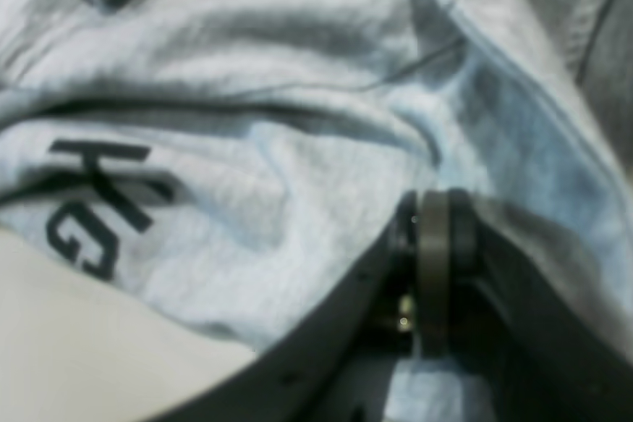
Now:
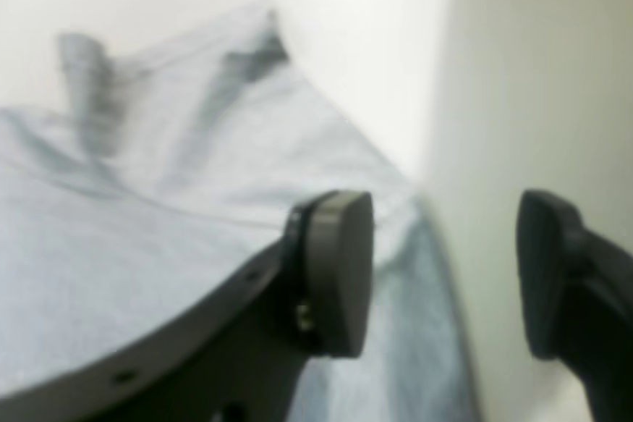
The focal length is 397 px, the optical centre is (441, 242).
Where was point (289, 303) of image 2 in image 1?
on the gripper
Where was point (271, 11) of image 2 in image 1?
out of view
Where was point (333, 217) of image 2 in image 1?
moved
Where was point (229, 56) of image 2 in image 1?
out of view
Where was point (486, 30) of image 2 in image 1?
out of view
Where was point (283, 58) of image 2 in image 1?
out of view
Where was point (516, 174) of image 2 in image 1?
out of view
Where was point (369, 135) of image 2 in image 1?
out of view
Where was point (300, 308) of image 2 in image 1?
on the gripper
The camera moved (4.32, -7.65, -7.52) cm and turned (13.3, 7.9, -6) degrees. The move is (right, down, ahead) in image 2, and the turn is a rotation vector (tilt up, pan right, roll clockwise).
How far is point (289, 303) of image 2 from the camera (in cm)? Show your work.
Match in image 1: it moves with the camera, so can't triangulate
Depth by eye ≈ 8.5 cm
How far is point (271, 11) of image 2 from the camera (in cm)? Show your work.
Match in image 1: out of view, so can't triangulate
Depth by eye ≈ 25.9 cm
